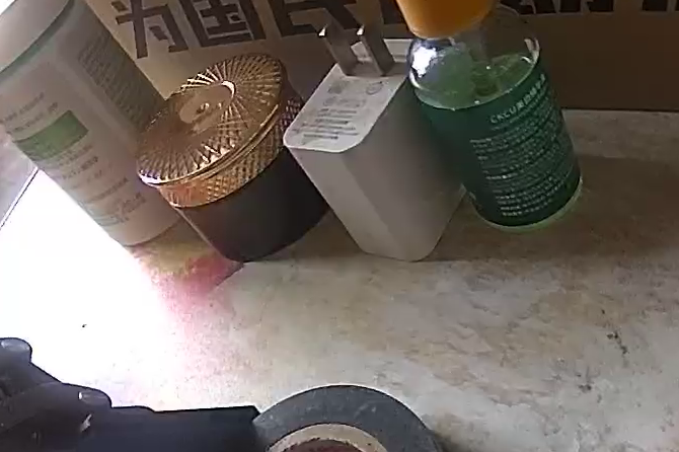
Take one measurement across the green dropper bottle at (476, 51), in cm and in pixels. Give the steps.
Physical size ≈ 3.2 cm
Endpoints: (411, 80), (529, 29)
Size in the image = √((529 − 411)² + (80 − 29)²) = 129 px
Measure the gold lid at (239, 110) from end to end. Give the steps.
Physical size ≈ 5.5 cm
Endpoints: (159, 191), (283, 67)
Size in the image = √((283 − 159)² + (191 − 67)²) = 175 px
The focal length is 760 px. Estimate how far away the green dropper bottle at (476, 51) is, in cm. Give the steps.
Depth = focal length × physical size / size in the image = 760 × 3.2 / 129 = 18.9 cm
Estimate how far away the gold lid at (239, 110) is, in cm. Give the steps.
Depth = focal length × physical size / size in the image = 760 × 5.5 / 175 = 23.9 cm
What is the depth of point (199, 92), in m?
0.242
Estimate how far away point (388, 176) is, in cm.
20.0
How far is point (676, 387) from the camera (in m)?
0.171
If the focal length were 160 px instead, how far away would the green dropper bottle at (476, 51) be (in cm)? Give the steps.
Depth = focal length × physical size / size in the image = 160 × 3.2 / 129 = 4.0 cm
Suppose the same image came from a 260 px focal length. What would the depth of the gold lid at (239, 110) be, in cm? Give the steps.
Depth = focal length × physical size / size in the image = 260 × 5.5 / 175 = 8.2 cm
